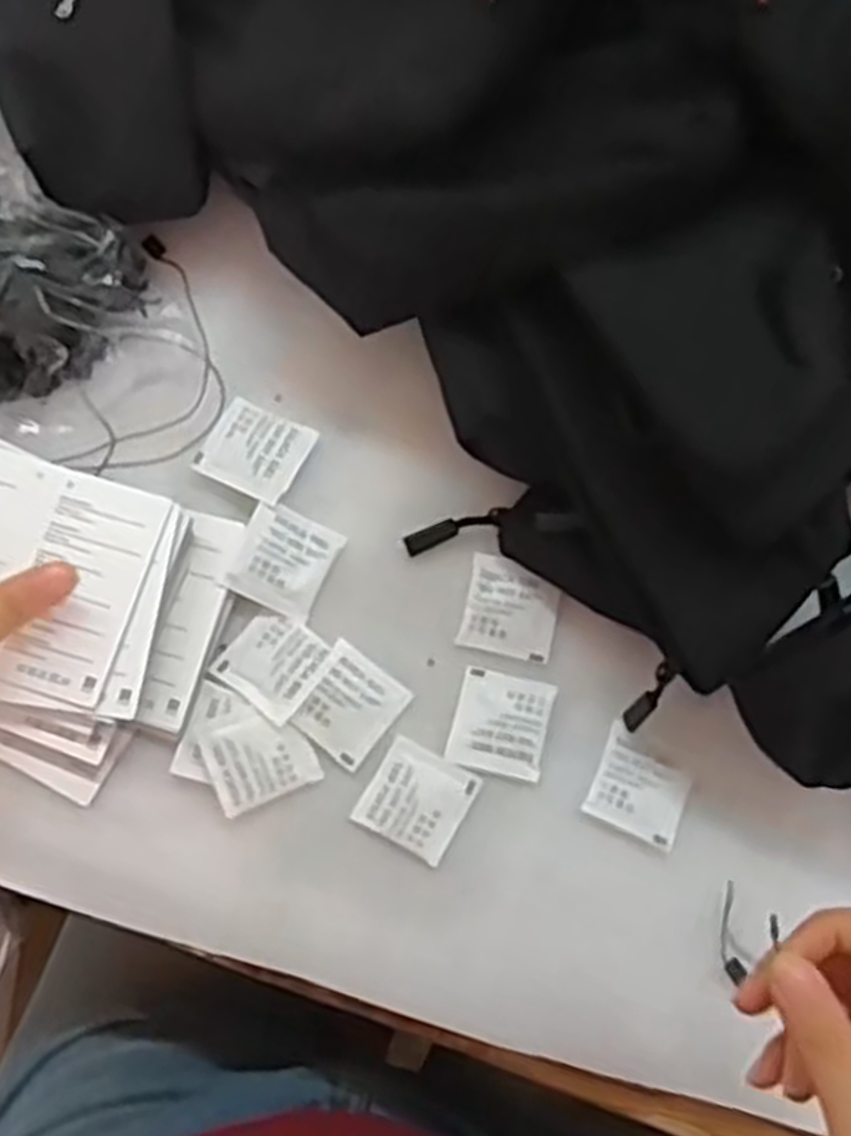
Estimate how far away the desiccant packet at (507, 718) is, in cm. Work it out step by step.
Opposite edges: (511, 674), (488, 774)
Real size ≈ 4.3 cm
Apparent size = sqrt((511 - 488)^2 + (774 - 674)^2) = 103 px
Focal length ≈ 1070 px
Depth = focal length * real size / apparent size = 1070 * 4.3 / 103 = 44.7 cm
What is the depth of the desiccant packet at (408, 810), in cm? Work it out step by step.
Opposite edges: (372, 776), (461, 825)
Real size ≈ 4.2 cm
Apparent size = sqrt((461 - 372)^2 + (825 - 776)^2) = 102 px
Depth = focal length * real size / apparent size = 1070 * 4.2 / 102 = 44.1 cm
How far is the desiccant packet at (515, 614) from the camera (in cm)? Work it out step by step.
Opposite edges: (511, 560), (489, 654)
Real size ≈ 4.1 cm
Apparent size = sqrt((511 - 489)^2 + (654 - 560)^2) = 97 px
Depth = focal length * real size / apparent size = 1070 * 4.1 / 97 = 45.2 cm
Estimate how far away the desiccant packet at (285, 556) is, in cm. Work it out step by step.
Opposite edges: (304, 516), (260, 606)
Real size ≈ 4.2 cm
Apparent size = sqrt((304 - 260)^2 + (606 - 516)^2) = 100 px
Depth = focal length * real size / apparent size = 1070 * 4.2 / 100 = 44.9 cm
